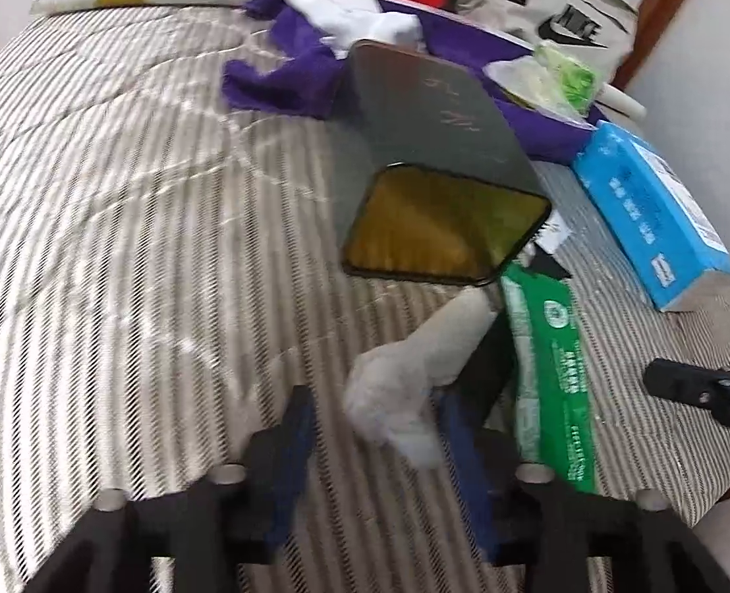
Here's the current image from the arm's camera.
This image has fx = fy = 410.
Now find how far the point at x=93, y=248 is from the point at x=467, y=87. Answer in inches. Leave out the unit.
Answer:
7.7
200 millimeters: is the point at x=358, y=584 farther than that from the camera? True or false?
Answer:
False
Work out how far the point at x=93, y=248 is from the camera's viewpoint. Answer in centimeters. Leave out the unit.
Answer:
14.4
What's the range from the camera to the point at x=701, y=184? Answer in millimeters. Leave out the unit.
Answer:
549
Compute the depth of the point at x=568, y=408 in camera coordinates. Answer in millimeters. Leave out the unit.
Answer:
164
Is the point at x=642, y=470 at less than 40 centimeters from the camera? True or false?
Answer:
True
